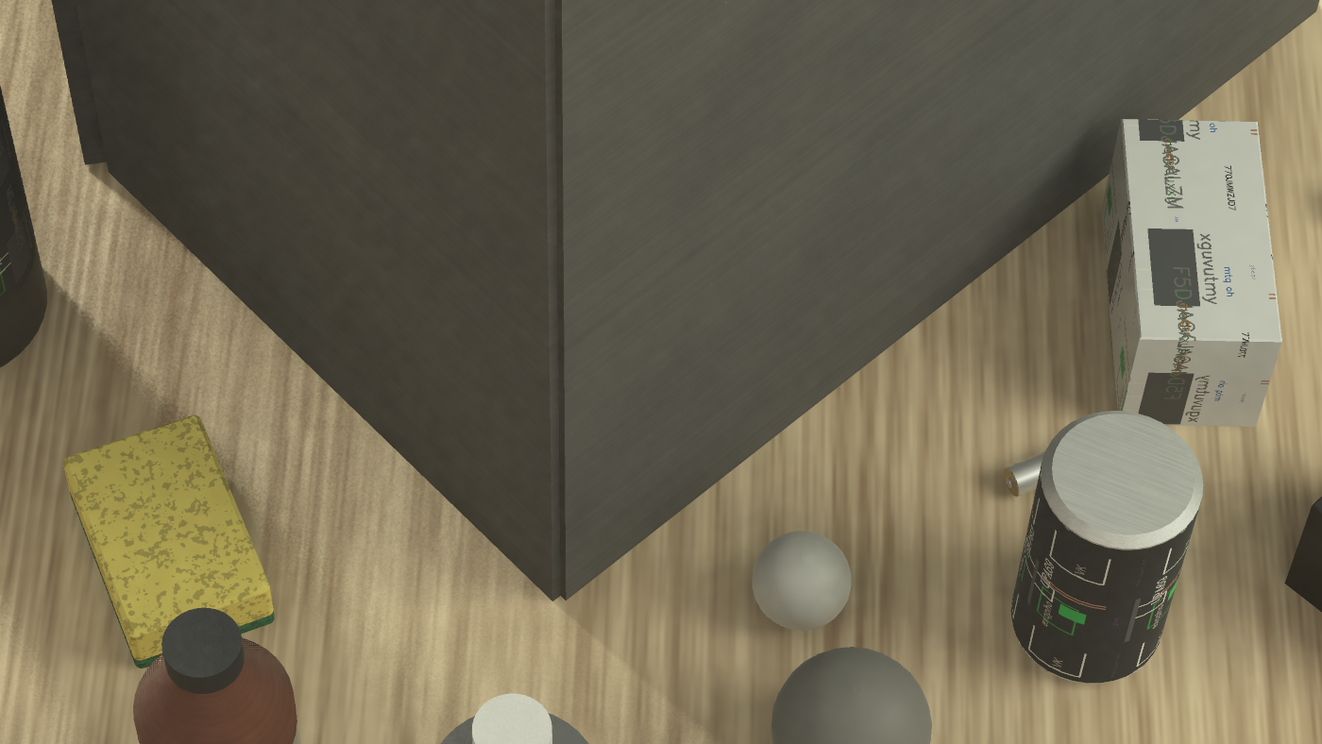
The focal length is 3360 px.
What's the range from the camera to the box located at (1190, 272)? 1.48 metres
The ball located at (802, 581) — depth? 1.43 metres
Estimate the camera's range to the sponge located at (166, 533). 1.44 metres
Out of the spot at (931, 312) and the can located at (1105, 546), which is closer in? the can located at (1105, 546)
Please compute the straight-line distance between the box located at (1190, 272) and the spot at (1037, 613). 0.18 metres
